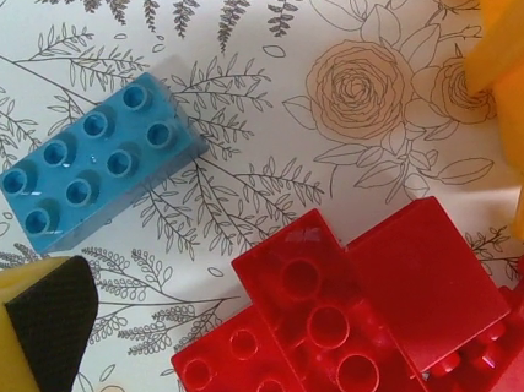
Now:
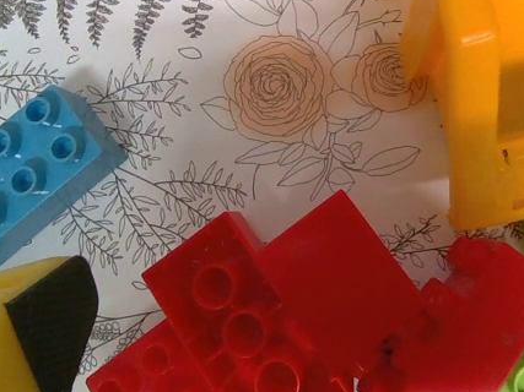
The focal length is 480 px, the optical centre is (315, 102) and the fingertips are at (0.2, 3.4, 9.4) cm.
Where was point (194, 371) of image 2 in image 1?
[279, 358]
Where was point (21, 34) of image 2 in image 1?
[108, 20]
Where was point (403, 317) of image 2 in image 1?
[488, 323]
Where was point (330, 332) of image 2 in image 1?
[417, 332]
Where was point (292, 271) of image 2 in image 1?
[382, 270]
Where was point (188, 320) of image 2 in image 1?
[275, 309]
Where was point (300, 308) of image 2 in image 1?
[387, 306]
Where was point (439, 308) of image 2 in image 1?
[517, 316]
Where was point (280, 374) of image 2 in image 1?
[358, 367]
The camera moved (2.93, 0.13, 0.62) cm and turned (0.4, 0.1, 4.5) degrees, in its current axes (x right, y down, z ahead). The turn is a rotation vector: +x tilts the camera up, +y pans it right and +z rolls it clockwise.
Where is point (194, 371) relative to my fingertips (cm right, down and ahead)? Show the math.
Same point in image 1: (279, 358)
Lens distortion: small
Without the rotation = (279, 358) rotated by (-0.4, -0.1, -4.5) degrees = (298, 364)
Disparity in x = 298 - 194 = 104 px
Pixels from centre = 298 - 315 = -17 px
Depth = (focal length * move right - pixels from centre * move ahead) / disparity = (480 * 2.93 - (-17) * 0.62) / 104 = (1406.4 - (-10.54)) / 104 = 1416.94 / 104 = 13.6 cm
Right of the camera = (x - centre x) * depth / focal length = (194 - 315) * 13.6 / 480 = -3.4 cm
Down from the camera = (y - centre y) * depth / focal length = (371 - 102) * 13.6 / 480 = 7.6 cm
Offset = (right, down, depth) - fingertips = (-3.4, 7.6, 13.6) - (0.2, 3.4, 9.4) = (-3.6, 4.2, 4.2) cm
Is that point where the fingertips would close? no
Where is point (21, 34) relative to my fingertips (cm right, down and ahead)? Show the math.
Same point in image 1: (108, 20)
Lens distortion: small
Without the rotation = (108, 20) rotated by (-0.4, -0.1, -4.5) degrees = (102, 40)
Disparity in x = 102 - 21 = 81 px
Pixels from centre = 102 - 315 = -213 px
Depth = (focal length * move right - pixels from centre * move ahead) / disparity = (480 * 2.93 - (-213) * 0.62) / 81 = (1406.4 - (-132.06)) / 81 = 1538.46 / 81 = 19.0 cm
Right of the camera: about -11.8 cm
Down from the camera: about -2.7 cm
Offset = (right, down, depth) - fingertips = (-11.8, -2.7, 19.0) - (0.2, 3.4, 9.4) = (-12.0, -6.1, 9.6) cm
Is that point where the fingertips would close? no
